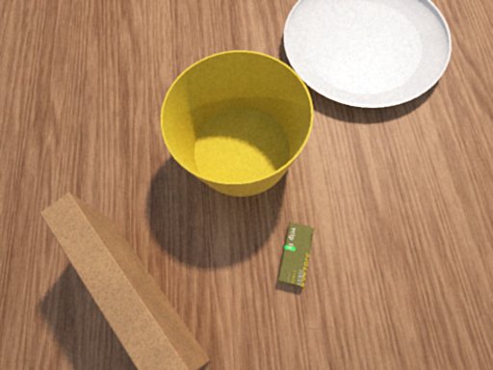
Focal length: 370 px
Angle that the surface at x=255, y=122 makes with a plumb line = 90°
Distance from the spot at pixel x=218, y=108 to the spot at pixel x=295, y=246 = 0.164 metres
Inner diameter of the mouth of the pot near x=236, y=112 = 0.126 metres
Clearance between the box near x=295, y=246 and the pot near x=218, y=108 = 0.038 metres
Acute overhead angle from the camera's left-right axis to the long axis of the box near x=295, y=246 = 77°
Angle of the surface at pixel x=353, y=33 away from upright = 90°
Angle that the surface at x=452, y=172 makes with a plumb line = 90°
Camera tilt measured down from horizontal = 70°
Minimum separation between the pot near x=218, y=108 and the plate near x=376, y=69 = 0.043 metres
